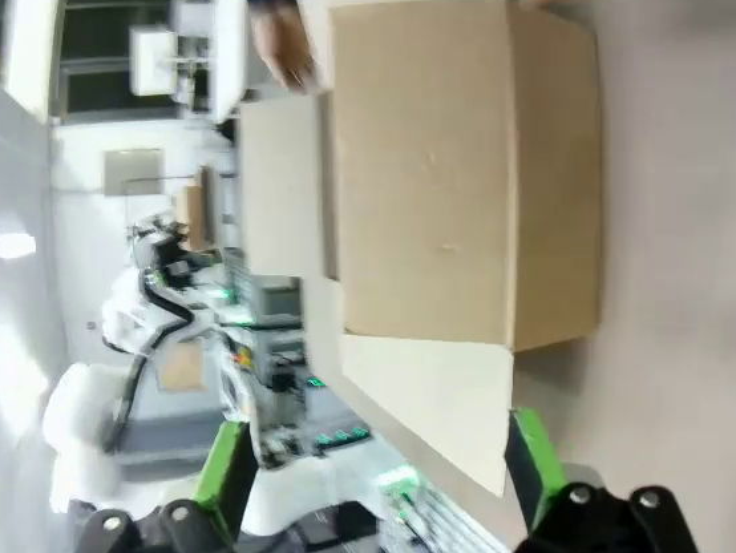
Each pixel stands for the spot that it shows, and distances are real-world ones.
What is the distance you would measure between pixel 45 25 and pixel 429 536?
5082mm

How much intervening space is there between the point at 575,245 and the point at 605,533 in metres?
0.285

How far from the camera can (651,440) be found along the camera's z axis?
0.315 m

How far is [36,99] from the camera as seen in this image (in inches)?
142.17

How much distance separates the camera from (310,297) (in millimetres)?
1011

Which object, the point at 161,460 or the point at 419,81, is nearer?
the point at 419,81

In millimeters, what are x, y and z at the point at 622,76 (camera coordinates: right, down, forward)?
(196, -155, 313)

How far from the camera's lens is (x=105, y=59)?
421.9 cm

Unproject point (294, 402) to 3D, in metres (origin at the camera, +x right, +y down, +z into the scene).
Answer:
(-0.391, 0.666, 2.471)

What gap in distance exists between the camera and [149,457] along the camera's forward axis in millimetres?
4889

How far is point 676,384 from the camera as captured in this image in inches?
11.62

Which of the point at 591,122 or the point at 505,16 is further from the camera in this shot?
the point at 591,122

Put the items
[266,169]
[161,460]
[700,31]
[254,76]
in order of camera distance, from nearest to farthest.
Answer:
1. [700,31]
2. [266,169]
3. [254,76]
4. [161,460]

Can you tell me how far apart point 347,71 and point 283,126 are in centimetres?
27.7

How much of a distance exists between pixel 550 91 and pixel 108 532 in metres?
0.343

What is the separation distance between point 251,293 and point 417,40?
6.545 ft

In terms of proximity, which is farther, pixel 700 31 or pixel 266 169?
pixel 266 169

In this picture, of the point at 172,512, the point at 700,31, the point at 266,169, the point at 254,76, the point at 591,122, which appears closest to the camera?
the point at 172,512

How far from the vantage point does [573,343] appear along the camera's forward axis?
1.282ft

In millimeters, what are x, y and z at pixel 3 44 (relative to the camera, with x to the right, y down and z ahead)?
(-3600, -2352, 3364)

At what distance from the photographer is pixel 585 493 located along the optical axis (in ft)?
0.308

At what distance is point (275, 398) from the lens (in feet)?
8.038

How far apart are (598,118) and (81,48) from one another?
18.007ft
